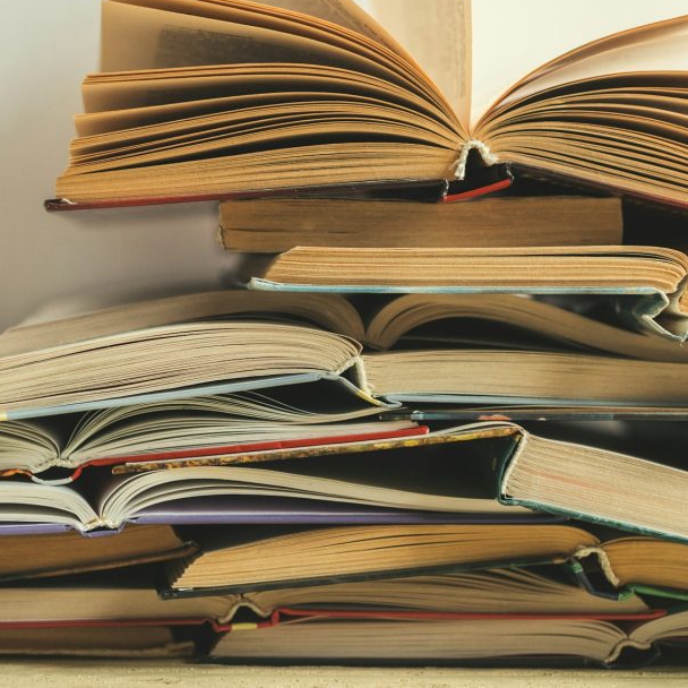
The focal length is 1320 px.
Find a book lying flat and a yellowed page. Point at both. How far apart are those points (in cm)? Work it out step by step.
Book lying flat: pixel (228, 610), depth ≈ 43.2 cm
Yellowed page: pixel (209, 43), depth ≈ 44.0 cm
Difference in the image plane ≈ 18.7 cm
Depth difference = 44.0 − 43.2 = 0.8 cm
Straight-line distance = √(difference in the image plane² + depth difference²) = √(18.7² + 0.8²) = 18.7 cm
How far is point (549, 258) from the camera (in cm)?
39.6
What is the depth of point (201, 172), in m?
0.42
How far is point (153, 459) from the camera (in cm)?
40.9
